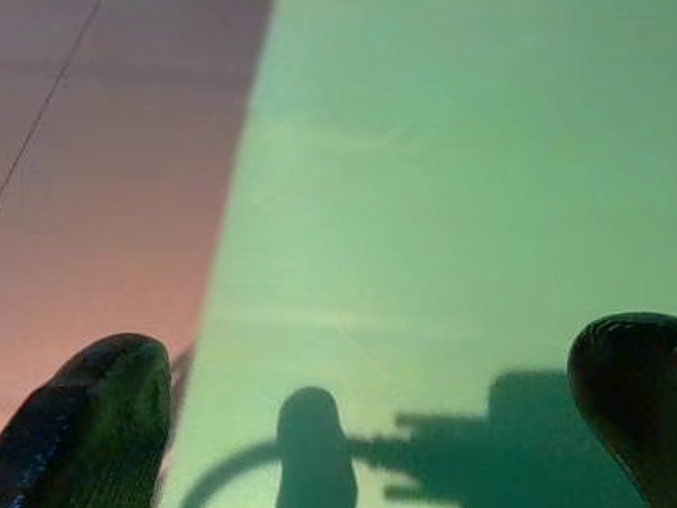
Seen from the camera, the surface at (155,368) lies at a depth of 94 millimeters.
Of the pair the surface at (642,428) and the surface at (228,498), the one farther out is the surface at (228,498).
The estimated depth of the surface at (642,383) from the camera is 87 millimeters.
